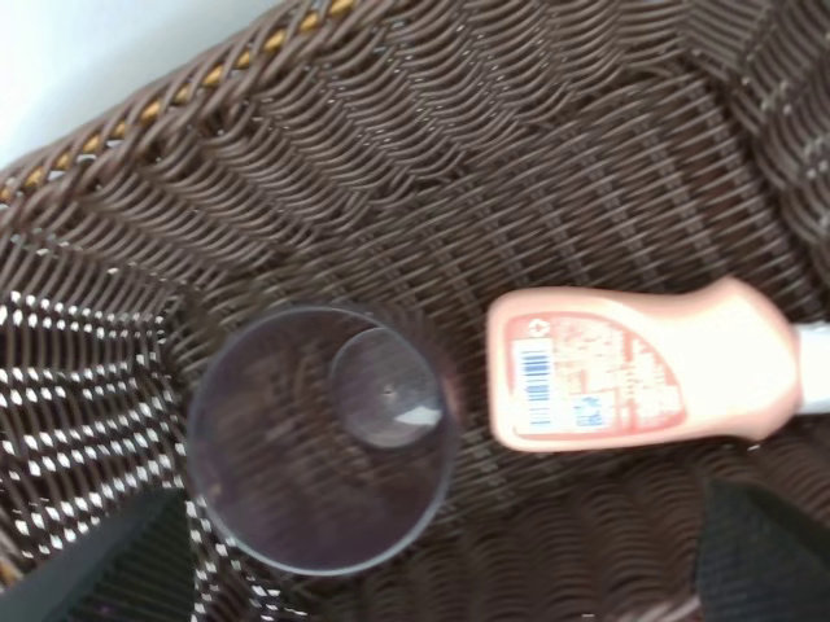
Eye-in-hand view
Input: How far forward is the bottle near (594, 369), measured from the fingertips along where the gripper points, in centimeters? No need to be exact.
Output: 12 centimeters
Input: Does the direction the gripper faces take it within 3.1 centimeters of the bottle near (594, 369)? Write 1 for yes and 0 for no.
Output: 0
